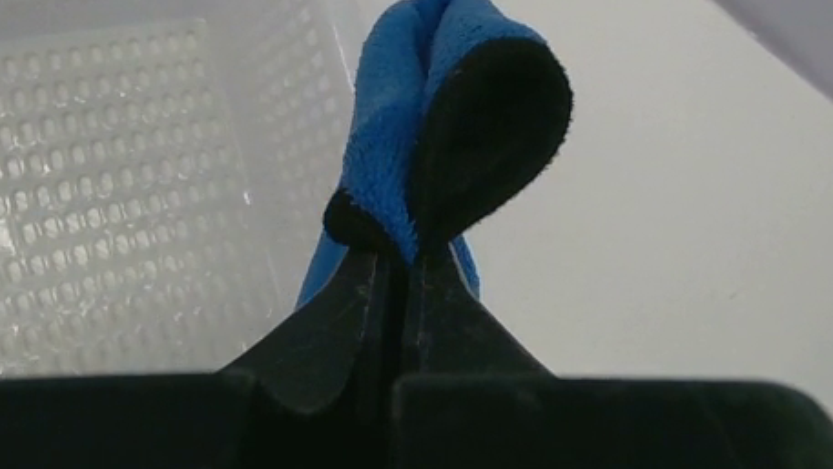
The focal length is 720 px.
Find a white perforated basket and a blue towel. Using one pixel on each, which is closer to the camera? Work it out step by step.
White perforated basket: at (104, 33), depth ≈ 36.0 cm
Blue towel: at (463, 93), depth ≈ 12.0 cm
Depths: 12.0 < 36.0
Closer to the camera: blue towel
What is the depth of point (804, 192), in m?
0.55
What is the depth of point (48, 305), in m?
0.33
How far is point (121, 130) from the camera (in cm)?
35.6
